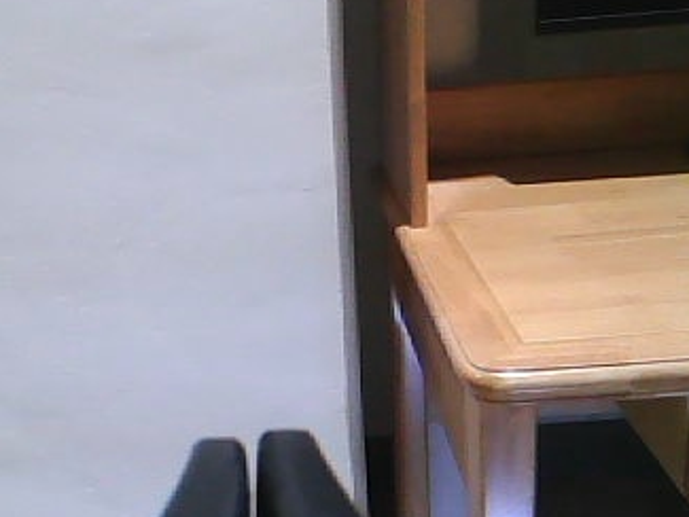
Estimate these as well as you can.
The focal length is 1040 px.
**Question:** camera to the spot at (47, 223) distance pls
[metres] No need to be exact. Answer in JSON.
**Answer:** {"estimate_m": 0.91}

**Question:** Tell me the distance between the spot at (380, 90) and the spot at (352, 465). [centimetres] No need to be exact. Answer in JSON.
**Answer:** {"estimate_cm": 37}

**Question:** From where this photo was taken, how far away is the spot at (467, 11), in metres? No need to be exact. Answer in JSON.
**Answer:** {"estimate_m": 1.14}

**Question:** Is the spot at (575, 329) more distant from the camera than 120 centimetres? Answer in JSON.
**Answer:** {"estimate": false}

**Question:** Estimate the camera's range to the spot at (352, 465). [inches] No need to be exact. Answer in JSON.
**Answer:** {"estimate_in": 40}

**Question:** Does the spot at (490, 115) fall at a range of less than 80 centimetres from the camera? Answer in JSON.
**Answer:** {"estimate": false}

